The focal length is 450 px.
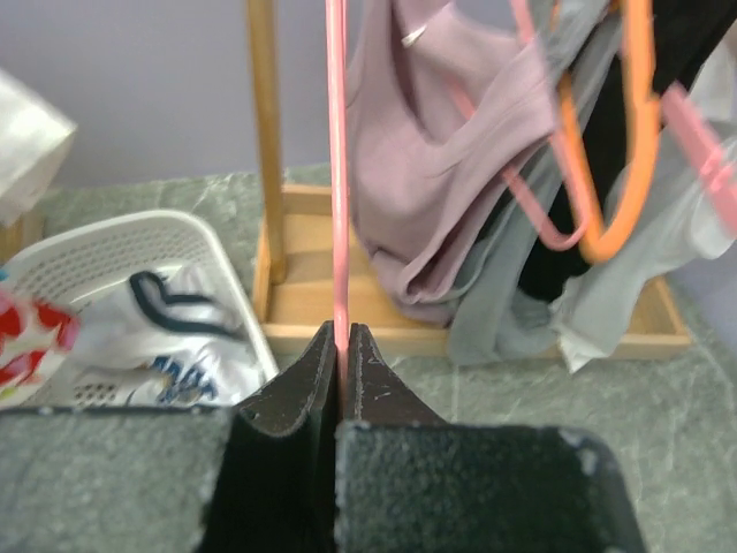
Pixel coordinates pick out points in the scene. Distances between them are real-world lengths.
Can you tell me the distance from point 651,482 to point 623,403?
0.312 ft

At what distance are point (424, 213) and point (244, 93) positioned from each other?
1.238ft

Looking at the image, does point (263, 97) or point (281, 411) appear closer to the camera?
point (281, 411)

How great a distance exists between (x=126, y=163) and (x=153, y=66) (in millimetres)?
167

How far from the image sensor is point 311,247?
652mm

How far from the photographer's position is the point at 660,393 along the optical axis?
0.60 meters

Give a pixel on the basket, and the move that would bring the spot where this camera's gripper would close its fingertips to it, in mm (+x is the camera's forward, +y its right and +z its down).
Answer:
(104, 236), offset (386, -309, -69)

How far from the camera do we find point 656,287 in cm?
63.2

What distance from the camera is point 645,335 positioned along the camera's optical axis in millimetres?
585

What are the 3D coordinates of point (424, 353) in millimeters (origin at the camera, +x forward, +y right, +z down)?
(582, 74, 95)

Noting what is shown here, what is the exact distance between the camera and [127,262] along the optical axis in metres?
0.57

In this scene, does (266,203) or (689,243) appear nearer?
(689,243)

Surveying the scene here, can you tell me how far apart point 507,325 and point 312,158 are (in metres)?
0.42

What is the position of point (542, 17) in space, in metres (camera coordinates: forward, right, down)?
(0.277, 0.109, -0.163)

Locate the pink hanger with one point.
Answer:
[335,173]

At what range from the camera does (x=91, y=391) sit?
45.8 cm

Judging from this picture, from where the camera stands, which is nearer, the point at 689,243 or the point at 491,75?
the point at 491,75

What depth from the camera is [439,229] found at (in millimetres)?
349

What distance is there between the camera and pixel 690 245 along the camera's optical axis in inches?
14.41
